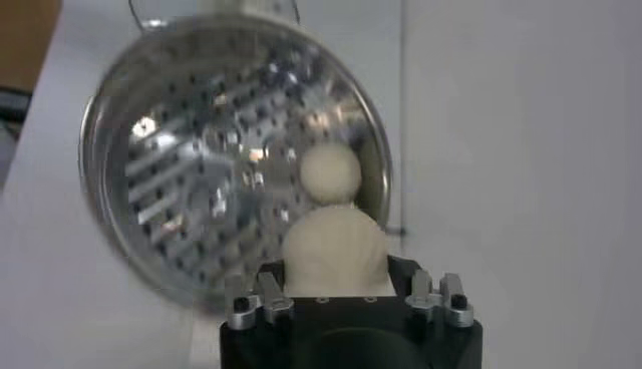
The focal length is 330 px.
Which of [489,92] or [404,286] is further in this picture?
[489,92]

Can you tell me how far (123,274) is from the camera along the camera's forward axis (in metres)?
0.431

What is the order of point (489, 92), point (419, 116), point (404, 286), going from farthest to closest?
point (419, 116) → point (489, 92) → point (404, 286)

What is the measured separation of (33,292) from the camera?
0.390m

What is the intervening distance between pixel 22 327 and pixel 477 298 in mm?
572

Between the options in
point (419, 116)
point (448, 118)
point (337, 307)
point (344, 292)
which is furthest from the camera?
point (419, 116)

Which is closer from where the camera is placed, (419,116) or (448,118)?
(448,118)

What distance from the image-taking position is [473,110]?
54.5 cm

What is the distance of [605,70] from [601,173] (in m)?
0.123

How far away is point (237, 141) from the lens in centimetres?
38.1

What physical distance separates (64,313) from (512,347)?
21.64 inches

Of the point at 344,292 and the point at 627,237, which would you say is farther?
the point at 627,237

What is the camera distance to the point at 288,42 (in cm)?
35.9

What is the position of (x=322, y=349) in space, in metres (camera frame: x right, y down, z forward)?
(0.000, 0.063, 0.131)

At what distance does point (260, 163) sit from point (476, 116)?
367 millimetres

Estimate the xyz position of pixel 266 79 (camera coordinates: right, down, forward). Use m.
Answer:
(-0.069, -0.133, 0.397)

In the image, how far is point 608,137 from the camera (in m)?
0.360

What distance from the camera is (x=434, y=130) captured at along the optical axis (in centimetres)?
62.4

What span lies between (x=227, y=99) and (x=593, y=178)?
0.424 meters

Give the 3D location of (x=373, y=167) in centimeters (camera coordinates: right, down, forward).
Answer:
(6.0, -2.7, 39.6)

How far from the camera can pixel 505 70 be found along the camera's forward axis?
502 mm

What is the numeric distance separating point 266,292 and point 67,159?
418 millimetres

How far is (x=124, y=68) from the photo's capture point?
287 mm
